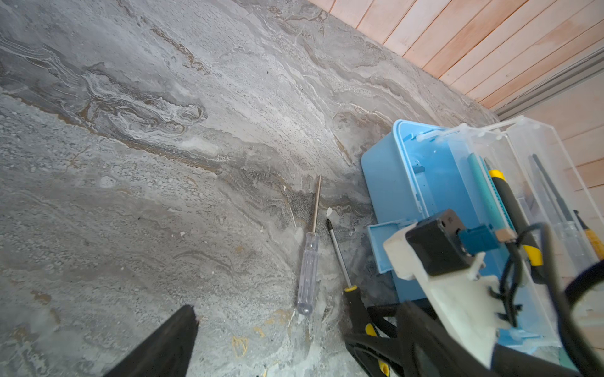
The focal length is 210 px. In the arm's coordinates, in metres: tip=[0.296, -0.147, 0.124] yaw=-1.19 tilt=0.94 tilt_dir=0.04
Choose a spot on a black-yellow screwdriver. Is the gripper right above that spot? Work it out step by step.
Black-yellow screwdriver: pixel (359, 314)
Where the gripper would land: (241, 303)
Error right in the image ≈ 0.119 m
Error up in the image ≈ -0.012 m
Image right, in the arm's axes = (cos(yaw), sin(yaw)) = (cos(-1.19), sin(-1.19)) = (0.372, -0.928)
Image up, in the arm's axes = (-sin(yaw), cos(yaw)) = (0.928, 0.372)
Move = error right × image right + error up × image up = 0.119 × (0.372, -0.928) + (-0.012) × (0.928, 0.372) = (0.033, -0.115) m
New position = tip + move = (0.296, -0.147) + (0.033, -0.115) = (0.329, -0.262) m
Distance to move = √(0.033² + (-0.115)²) = 0.120 m
Lined up (within 0.02 m)? 0.120 ≥ 0.02, so no
